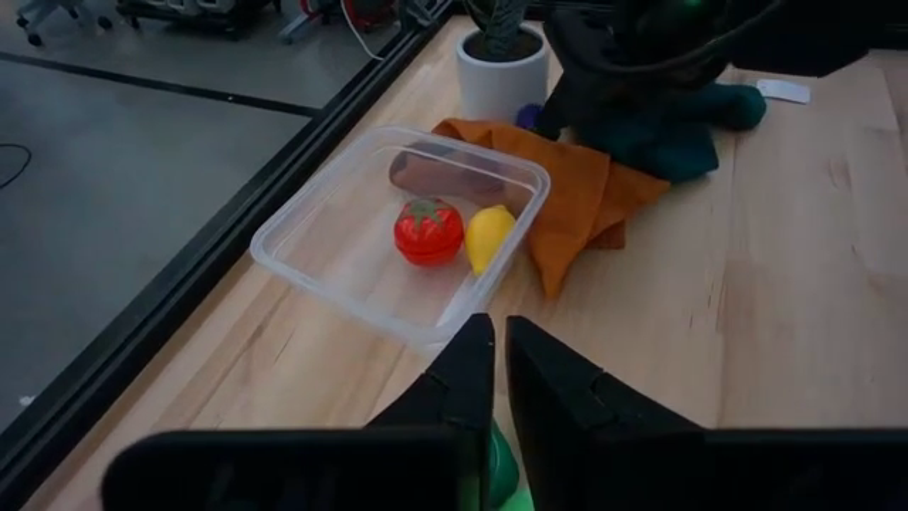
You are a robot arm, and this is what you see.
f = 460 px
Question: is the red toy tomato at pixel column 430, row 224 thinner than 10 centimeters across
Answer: yes

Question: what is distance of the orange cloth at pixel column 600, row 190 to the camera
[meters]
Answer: approximately 0.352 meters

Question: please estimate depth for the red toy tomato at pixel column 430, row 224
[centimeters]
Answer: approximately 34.2 centimeters

